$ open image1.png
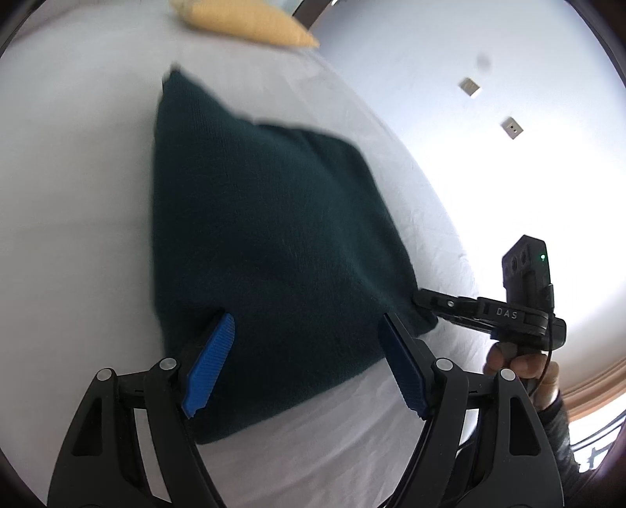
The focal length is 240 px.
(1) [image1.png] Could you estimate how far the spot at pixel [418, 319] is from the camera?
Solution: The depth is 280 mm.
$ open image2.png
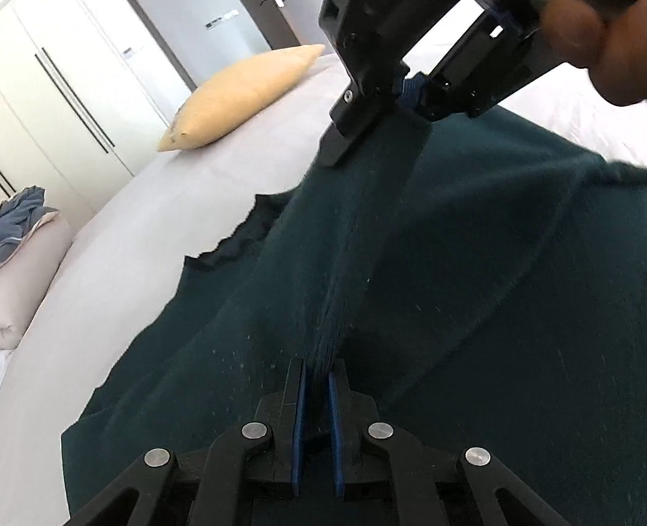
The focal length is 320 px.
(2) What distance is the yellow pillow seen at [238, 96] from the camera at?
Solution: It's roughly 703 mm from the lens.
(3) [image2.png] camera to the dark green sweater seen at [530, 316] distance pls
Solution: It's about 145 mm away.
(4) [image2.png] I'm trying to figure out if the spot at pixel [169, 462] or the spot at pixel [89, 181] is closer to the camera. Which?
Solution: The nearer one is the spot at pixel [169, 462].
